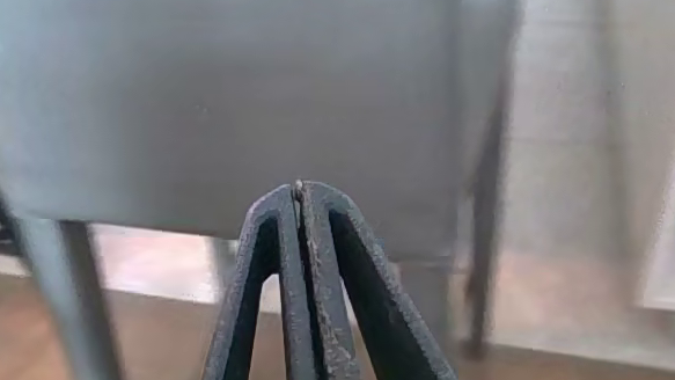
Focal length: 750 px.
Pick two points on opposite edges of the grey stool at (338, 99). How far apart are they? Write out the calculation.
Real span ≈ 48.4 cm
Opposite edges: (20, 223), (512, 32)
Apparent span = √((512 - 20)² + (223 - 32)²) = 528 px
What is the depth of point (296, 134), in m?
0.49
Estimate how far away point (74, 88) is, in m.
0.52
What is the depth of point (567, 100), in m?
1.64
